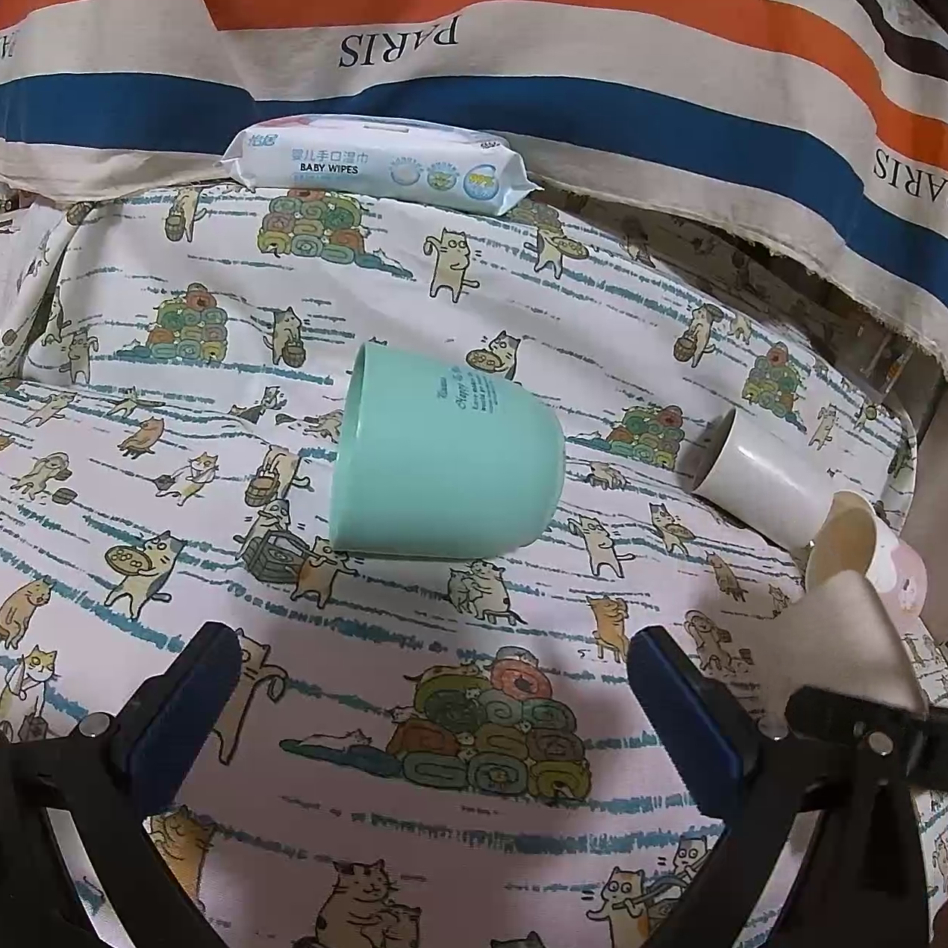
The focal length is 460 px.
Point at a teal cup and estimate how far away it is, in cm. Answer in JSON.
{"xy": [449, 457], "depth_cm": 16.6}
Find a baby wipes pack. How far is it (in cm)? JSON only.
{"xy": [381, 164], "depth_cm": 24.1}
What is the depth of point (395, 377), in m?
0.164
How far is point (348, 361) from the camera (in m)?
0.332
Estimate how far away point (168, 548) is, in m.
0.187
